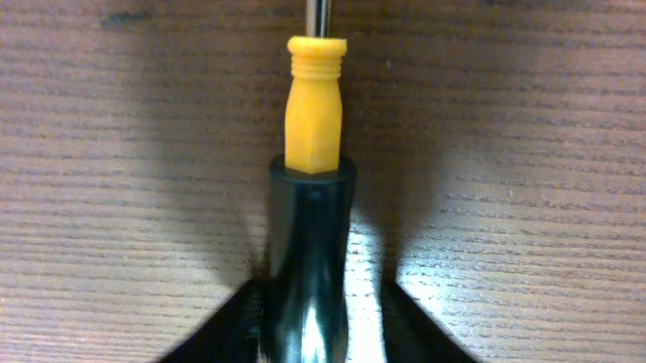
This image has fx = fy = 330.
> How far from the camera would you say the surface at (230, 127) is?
77 mm
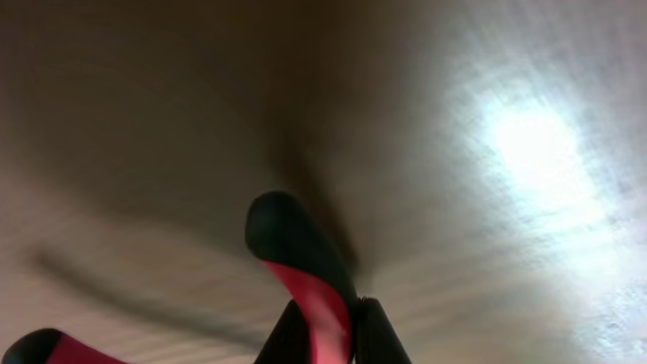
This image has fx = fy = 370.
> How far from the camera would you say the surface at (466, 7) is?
61 mm
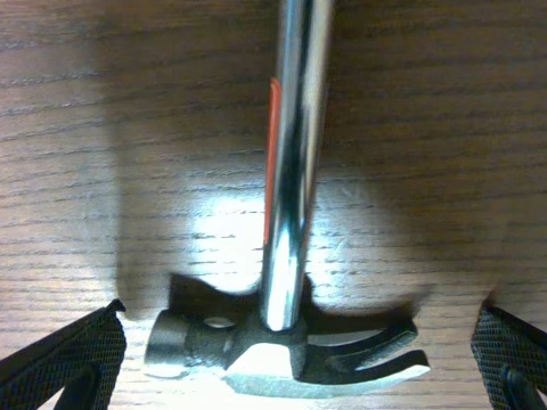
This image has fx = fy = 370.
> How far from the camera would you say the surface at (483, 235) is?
82 mm
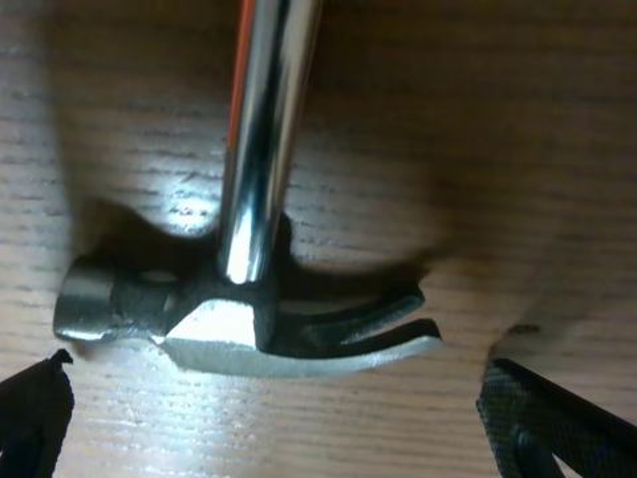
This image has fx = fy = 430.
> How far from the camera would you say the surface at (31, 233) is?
78 mm
